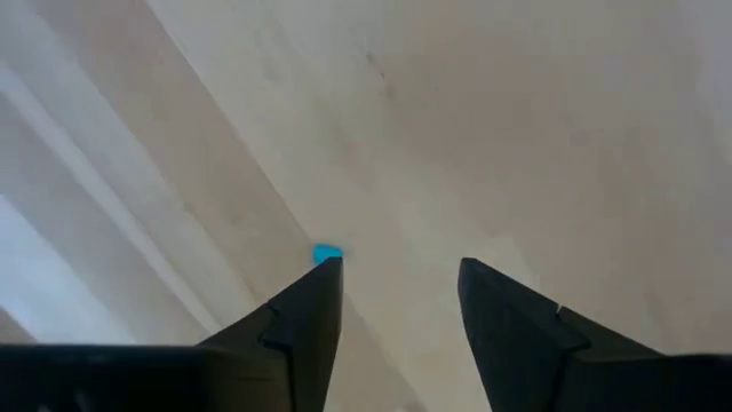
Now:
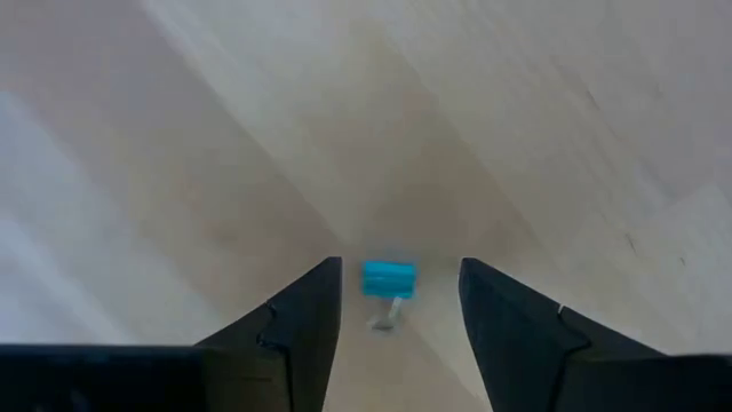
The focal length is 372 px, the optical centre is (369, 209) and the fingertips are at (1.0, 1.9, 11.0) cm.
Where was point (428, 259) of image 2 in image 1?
[355, 248]
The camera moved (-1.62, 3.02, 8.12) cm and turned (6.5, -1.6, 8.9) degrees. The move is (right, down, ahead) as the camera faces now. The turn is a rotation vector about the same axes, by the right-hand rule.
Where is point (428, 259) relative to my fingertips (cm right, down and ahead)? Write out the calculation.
Same point in image 1: (355, 248)
Lens distortion: small
Corrected for the turn = (355, 248) rotated by (-6.5, 1.6, -8.9) degrees = (375, 292)
Shift in x = 375 - 428 = -53 px
Pixels from centre = 375 - 369 = 6 px
Depth = (focal length * move right - pixels from centre * move ahead) / shift = (372 * (-1.62) - 6 * 8.12) / (-53) = (-602.64 - 48.72) / (-53) = -651.36 / (-53) = 12.3 cm
Right of the camera = (x - centre x) * depth / focal length = (428 - 369) * 12.3 / 372 = 2.0 cm
Down from the camera = (y - centre y) * depth / focal length = (259 - 209) * 12.3 / 372 = 1.7 cm
From the fingertips = (right, down, depth) - fingertips = (2.0, 1.7, 12.3) - (1.0, 1.9, 11.0) = (1.0, -0.2, 1.3) cm
Between the fingers? maybe
